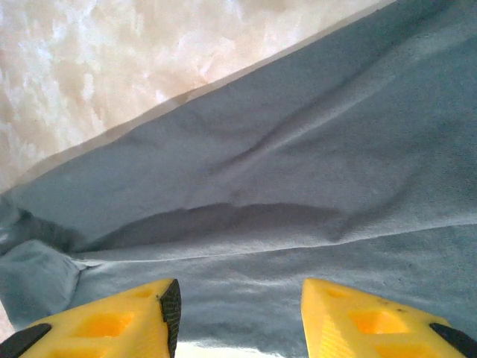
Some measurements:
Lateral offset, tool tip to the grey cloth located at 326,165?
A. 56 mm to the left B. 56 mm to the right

B

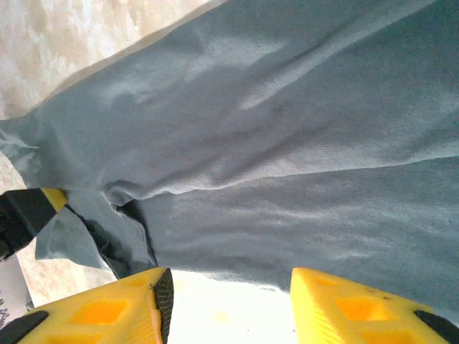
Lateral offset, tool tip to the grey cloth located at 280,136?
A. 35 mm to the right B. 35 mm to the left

A

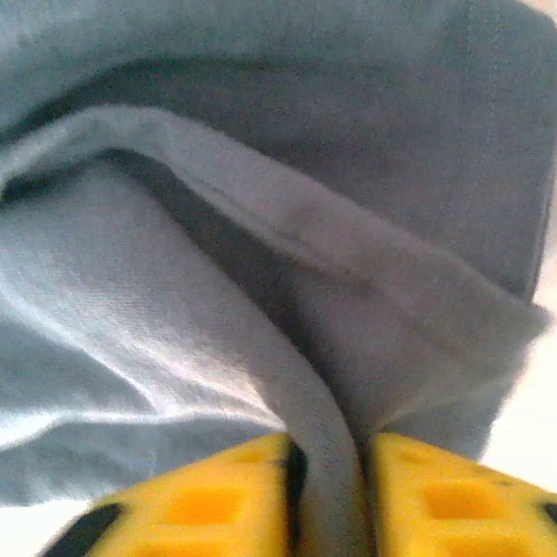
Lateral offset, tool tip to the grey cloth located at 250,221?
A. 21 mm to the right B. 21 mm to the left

B

